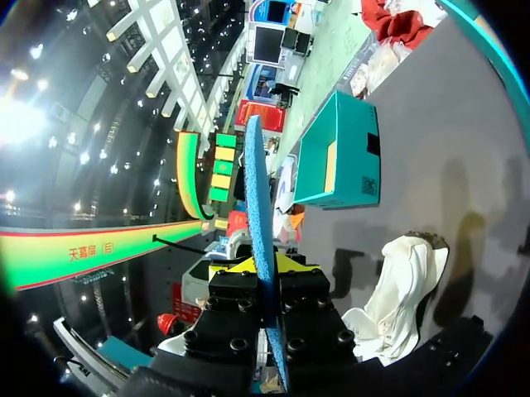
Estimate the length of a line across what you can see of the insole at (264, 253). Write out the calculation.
Real size ≈ 1.1 cm
Edges: (253, 255), (274, 253)
Apparent size = √((274 − 253)² + (255 − 253)²) = 21 px
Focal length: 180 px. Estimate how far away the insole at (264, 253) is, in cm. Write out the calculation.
Depth = focal length × real size / apparent size = 180 × 1.1 / 21 = 9.4 cm
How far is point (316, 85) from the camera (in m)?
3.696
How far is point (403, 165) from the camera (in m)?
0.303
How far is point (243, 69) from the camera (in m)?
7.962
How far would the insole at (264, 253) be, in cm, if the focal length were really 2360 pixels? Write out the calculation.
Depth = focal length × real size / apparent size = 2360 × 1.1 / 21 = 123.6 cm
